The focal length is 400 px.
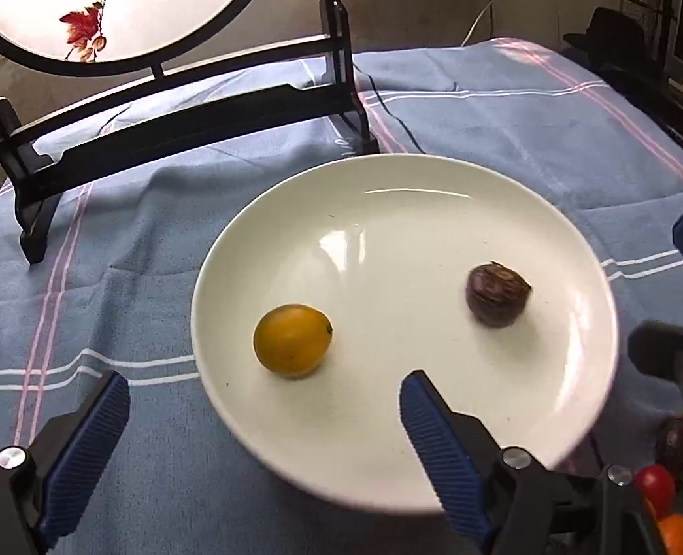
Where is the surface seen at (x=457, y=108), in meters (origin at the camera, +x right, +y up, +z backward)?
(0.145, 0.198, -0.438)

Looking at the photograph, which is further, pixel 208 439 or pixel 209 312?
pixel 209 312

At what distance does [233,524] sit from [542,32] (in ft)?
4.618

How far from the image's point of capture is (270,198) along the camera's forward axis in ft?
0.924

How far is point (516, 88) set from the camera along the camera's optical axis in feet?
1.560

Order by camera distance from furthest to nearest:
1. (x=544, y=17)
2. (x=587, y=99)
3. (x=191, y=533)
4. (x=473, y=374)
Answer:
(x=544, y=17)
(x=587, y=99)
(x=473, y=374)
(x=191, y=533)

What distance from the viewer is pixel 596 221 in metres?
0.302

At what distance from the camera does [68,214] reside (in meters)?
0.343

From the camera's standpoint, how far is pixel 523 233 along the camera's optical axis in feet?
0.892

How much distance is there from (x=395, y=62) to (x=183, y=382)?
1.727ft

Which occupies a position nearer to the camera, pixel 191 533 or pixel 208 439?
pixel 191 533

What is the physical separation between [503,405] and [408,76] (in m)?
0.455

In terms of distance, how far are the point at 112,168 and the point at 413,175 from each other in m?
0.285

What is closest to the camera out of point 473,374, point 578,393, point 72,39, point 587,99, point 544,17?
point 578,393

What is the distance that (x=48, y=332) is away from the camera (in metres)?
0.241

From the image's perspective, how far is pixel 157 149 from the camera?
0.347 metres

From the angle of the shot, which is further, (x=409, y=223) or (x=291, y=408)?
(x=409, y=223)

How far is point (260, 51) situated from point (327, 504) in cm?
35.1

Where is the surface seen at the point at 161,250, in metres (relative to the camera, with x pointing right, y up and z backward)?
(-0.142, 0.021, -0.296)

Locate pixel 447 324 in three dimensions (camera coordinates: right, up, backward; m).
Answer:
(0.065, -0.028, -0.237)

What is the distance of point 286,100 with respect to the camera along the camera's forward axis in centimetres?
36.1

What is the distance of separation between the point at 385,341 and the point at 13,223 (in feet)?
1.330

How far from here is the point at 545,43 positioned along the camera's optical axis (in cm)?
101.6
